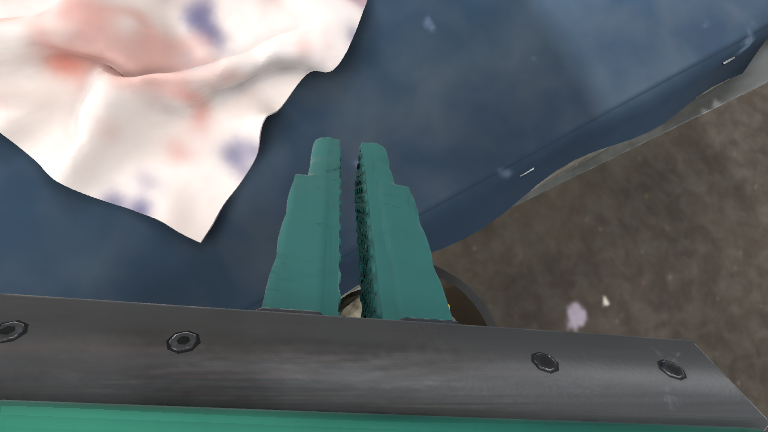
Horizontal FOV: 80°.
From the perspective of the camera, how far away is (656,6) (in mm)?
313

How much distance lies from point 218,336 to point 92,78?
0.242 meters

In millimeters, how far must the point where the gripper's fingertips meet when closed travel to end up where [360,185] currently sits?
26

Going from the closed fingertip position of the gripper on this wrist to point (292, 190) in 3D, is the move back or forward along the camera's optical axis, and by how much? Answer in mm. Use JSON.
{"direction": "back", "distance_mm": 60}

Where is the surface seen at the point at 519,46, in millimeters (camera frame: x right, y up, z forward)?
(88, 110, 294)

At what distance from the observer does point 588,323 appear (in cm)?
101.5

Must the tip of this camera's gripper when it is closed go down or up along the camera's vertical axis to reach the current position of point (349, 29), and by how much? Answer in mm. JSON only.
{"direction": "up", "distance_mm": 86}

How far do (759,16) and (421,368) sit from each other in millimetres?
398

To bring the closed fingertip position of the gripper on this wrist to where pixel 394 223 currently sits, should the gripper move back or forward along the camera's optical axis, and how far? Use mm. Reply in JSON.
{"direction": "back", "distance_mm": 70}

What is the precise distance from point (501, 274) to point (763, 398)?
0.666 m

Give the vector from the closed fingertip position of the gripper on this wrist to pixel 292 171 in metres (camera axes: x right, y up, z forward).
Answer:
(-0.036, 0.003, 0.055)

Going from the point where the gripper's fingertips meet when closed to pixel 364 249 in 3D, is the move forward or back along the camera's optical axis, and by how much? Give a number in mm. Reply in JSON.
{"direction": "back", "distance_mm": 67}

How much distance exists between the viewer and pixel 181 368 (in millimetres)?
65

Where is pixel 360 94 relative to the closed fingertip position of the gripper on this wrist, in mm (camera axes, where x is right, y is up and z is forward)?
(2, 50, 69)

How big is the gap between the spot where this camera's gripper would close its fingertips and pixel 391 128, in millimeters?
76

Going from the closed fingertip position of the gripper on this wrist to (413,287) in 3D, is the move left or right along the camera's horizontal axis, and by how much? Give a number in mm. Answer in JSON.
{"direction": "right", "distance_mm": 23}

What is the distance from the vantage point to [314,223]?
128mm

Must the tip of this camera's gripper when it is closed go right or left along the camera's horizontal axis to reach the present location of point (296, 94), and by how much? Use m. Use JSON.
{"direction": "left", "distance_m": 0.035}

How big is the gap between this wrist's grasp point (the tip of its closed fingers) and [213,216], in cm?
9.0

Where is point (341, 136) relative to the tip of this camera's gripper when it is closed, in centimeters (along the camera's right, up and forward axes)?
(-0.9, 2.4, 6.2)
